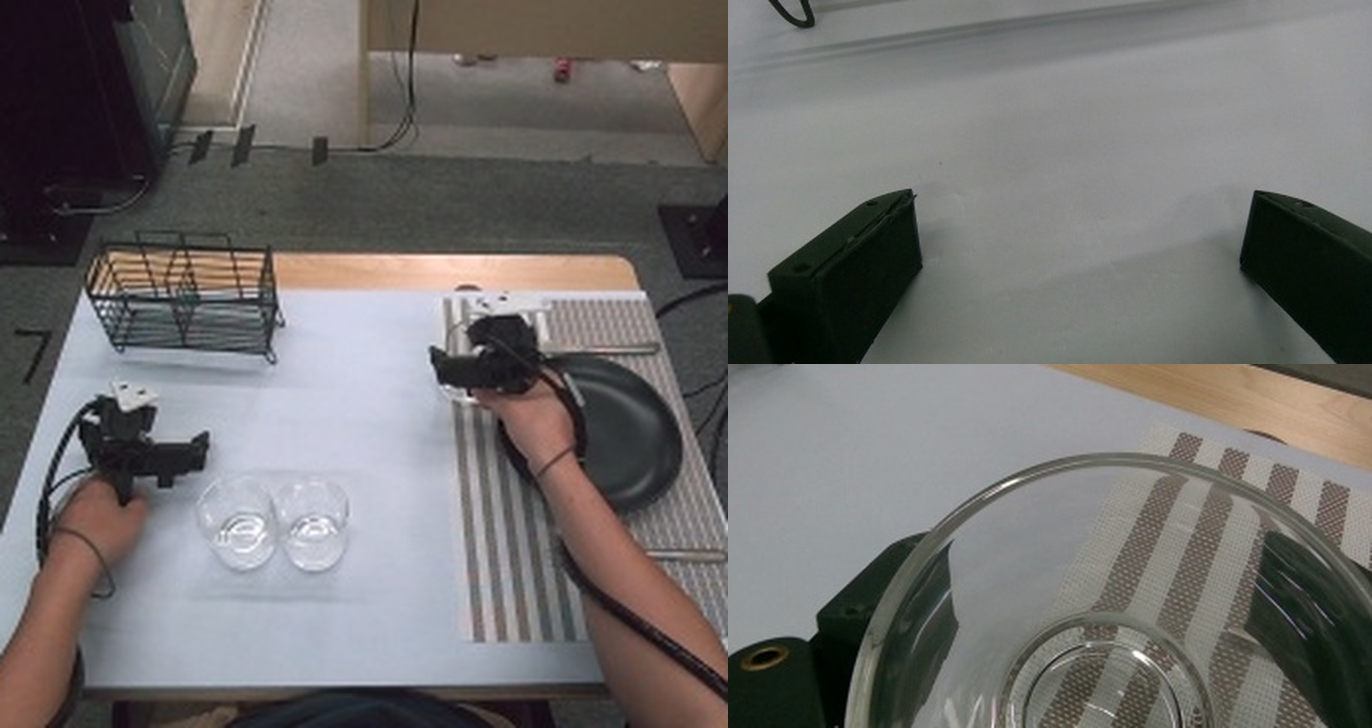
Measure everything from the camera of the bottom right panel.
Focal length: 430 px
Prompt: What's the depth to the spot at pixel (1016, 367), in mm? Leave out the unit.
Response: 232

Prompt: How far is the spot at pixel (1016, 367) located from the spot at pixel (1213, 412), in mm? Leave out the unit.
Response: 115

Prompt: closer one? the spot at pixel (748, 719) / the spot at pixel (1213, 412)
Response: spot at pixel (748, 719)

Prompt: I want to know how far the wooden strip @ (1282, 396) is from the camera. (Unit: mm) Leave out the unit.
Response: 245

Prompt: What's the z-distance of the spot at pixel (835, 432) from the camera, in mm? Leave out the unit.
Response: 209

